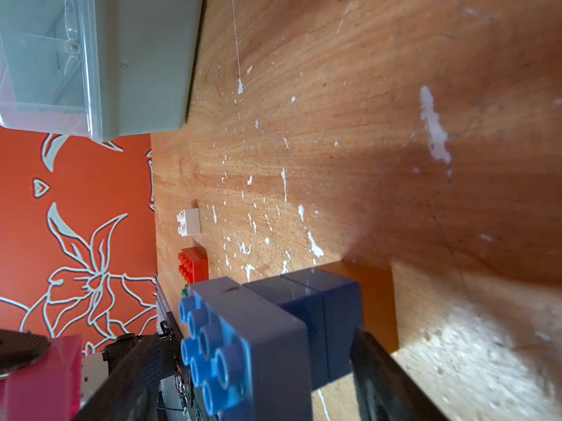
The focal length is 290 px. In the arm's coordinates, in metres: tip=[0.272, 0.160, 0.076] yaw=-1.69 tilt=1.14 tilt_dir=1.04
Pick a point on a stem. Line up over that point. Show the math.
Stem: pixel (317, 326)
Spot straight below the gripper: (319, 329)
Gap right in the image ~ 0.001 m
Gap up in the image ~ 0.002 m
Image right, in the arm's axes = (cos(yaw), sin(yaw)) = (cos(-1.69), sin(-1.69)) = (-0.119, -0.993)
Image up, in the arm's axes = (-sin(yaw), cos(yaw)) = (0.993, -0.119)
Move = gap right * image right + gap up * image up = 0.001 * (-0.119, -0.993) + 0.002 * (0.993, -0.119) = (0.002, -0.001) m
New position = tip + move = (0.272, 0.160) + (0.002, -0.001) = (0.274, 0.159) m
Distance to move = sqrt(0.002**2 + (-0.001)**2) = 0.002 m
Already lined up (within 0.02 m)? 0.002 < 0.02, so yes
